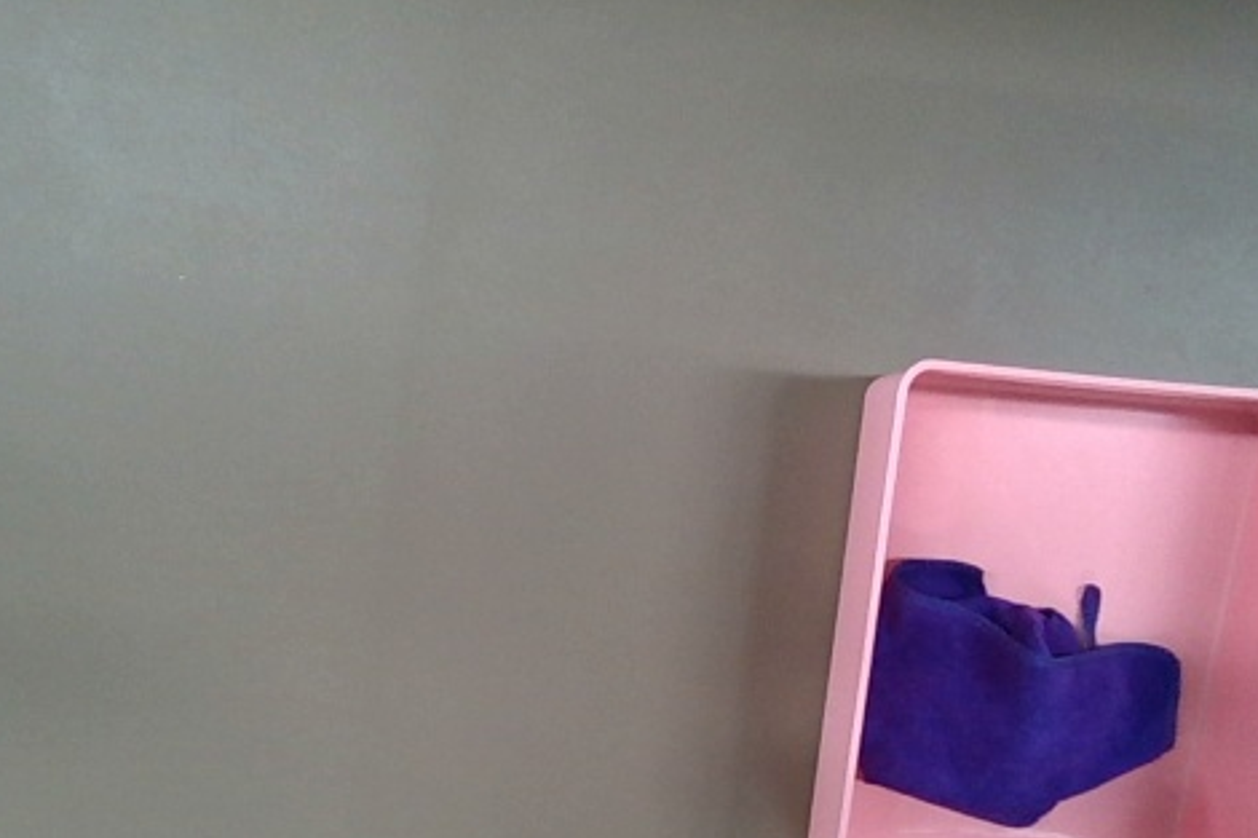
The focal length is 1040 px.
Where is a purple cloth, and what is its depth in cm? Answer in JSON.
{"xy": [1002, 716], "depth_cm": 55.7}
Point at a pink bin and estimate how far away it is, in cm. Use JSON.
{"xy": [1229, 515], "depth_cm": 57.7}
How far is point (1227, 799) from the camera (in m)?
0.580
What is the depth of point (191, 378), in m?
0.561
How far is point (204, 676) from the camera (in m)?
0.596
